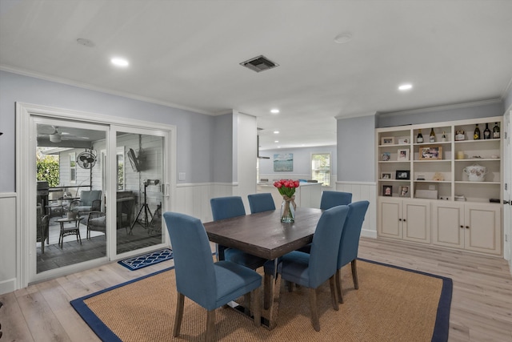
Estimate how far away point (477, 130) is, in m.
4.20
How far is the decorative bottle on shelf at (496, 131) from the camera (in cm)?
402.7
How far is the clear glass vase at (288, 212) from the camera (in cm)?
284.2
